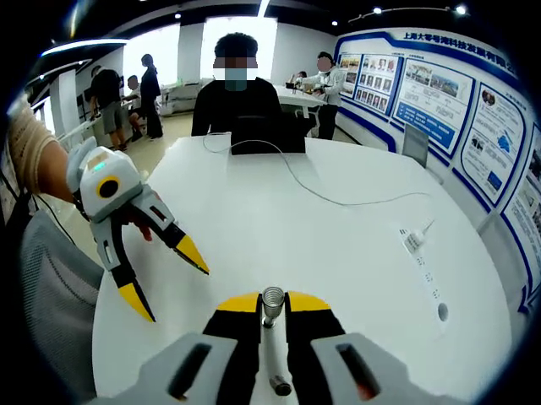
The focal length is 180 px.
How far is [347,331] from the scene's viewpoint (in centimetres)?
17.9

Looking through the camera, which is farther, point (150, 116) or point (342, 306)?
point (150, 116)

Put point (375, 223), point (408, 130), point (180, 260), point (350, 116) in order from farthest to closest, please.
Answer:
point (350, 116)
point (408, 130)
point (375, 223)
point (180, 260)

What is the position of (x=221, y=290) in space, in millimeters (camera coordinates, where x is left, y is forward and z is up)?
(68, 210, -107)

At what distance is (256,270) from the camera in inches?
9.40

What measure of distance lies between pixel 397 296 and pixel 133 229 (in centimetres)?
47.3

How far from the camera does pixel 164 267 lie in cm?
21.6

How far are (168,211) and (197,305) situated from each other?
12.2 cm

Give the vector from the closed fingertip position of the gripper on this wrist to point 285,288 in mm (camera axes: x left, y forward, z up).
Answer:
(-11, 98, -45)

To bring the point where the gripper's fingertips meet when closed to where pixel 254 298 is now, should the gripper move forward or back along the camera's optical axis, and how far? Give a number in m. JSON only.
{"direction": "back", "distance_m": 0.036}

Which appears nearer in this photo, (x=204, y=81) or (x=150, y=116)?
(x=150, y=116)

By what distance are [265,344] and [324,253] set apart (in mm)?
165

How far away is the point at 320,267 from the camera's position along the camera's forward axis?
25.2 centimetres

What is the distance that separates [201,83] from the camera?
3176 mm

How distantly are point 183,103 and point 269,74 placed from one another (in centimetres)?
214.5

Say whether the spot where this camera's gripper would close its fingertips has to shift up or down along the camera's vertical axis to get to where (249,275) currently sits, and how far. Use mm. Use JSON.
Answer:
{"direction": "down", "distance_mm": 29}

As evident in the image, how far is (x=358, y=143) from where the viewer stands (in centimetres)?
294.7

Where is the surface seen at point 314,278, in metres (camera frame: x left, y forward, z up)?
(-0.057, 0.237, -0.100)

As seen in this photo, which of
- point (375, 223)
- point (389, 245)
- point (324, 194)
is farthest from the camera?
point (324, 194)

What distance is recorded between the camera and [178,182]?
14.37 inches

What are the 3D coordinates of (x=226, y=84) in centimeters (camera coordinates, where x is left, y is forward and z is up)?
(22.6, 68.4, 59.8)

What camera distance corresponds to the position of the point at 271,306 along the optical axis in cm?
11.2

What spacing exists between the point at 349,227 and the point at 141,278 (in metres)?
0.367

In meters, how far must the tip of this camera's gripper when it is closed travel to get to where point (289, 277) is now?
0.117

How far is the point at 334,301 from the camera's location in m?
0.212

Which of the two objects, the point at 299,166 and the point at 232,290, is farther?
the point at 299,166

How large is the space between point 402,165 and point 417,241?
538 mm
